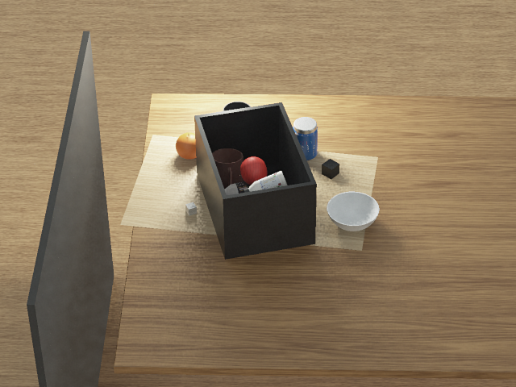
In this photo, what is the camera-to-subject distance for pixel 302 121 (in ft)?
14.556

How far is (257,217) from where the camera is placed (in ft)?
13.391

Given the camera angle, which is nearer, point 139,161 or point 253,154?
point 253,154

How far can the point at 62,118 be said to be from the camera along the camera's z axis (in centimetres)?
598.2

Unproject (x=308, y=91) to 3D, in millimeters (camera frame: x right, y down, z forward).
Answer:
(205, -415, 6102)

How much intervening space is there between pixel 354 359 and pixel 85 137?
1.195 m

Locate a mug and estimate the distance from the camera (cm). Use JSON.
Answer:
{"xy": [228, 165], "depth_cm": 429.5}

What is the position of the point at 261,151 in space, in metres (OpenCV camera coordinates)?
(0.011, -0.125, 4.420)

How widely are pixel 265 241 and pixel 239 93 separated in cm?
202.8

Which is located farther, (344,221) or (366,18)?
(366,18)

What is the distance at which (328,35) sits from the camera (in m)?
6.404

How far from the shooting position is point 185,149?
4.442 m

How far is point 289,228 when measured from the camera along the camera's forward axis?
13.572 feet

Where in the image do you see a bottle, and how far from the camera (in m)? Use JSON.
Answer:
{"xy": [268, 182], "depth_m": 4.096}

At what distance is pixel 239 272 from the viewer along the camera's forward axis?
4.114 metres

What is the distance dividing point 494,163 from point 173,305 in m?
1.103

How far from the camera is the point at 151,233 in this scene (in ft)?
13.908

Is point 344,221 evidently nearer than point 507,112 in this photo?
Yes

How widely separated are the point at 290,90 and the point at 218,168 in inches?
72.80
